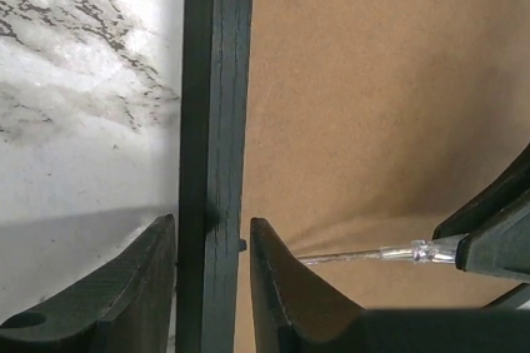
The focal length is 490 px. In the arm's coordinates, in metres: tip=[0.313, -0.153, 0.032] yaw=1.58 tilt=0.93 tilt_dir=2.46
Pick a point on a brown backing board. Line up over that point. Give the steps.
Brown backing board: at (420, 19)
Spot straight below the gripper: (200, 223)
Gap right in the picture ≈ 0.122 m
Gap up in the picture ≈ 0.068 m
Picture right, in the arm's axes = (cos(yaw), sin(yaw)) = (cos(1.58), sin(1.58)) = (-0.009, 1.000)
Picture up, in the arm's axes = (-sin(yaw), cos(yaw)) = (-1.000, -0.009)
Move = gap right × picture right + gap up × picture up = 0.122 × (-0.009, 1.000) + 0.068 × (-1.000, -0.009) = (-0.069, 0.121) m
New position = tip + move = (0.313, -0.153) + (-0.069, 0.121) = (0.244, -0.032) m
Length of the move = √((-0.069)² + 0.121²) = 0.139 m
Already lined up (within 0.02 m)? 0.139 ≥ 0.02, so no
